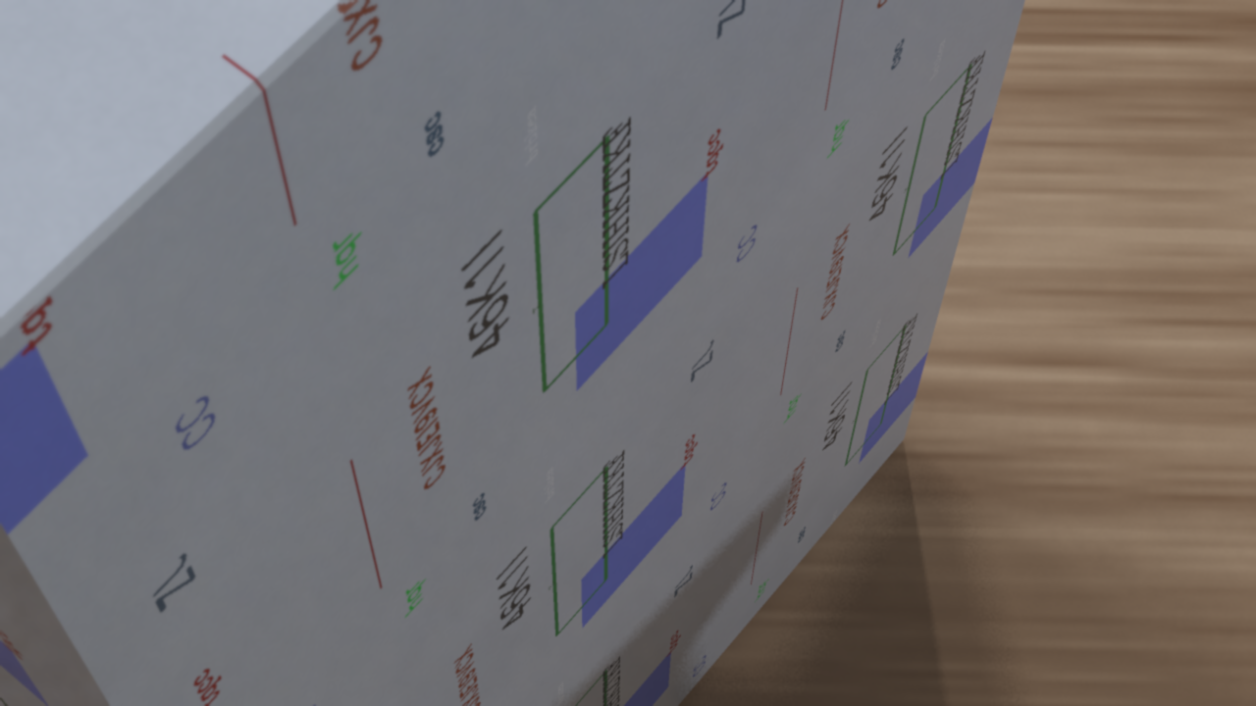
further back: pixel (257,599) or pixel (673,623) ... pixel (673,623)
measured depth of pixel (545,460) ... 31.0 centimeters
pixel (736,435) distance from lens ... 38.9 centimeters
